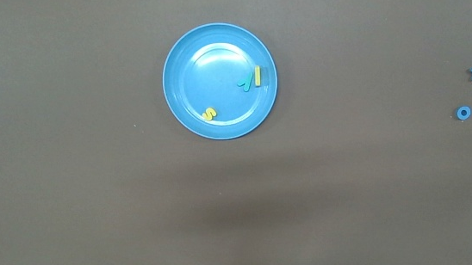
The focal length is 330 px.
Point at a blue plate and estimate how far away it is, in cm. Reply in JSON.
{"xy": [214, 59], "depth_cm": 58.3}
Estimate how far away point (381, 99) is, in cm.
60.7
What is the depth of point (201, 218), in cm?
65.4
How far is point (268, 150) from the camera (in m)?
0.626
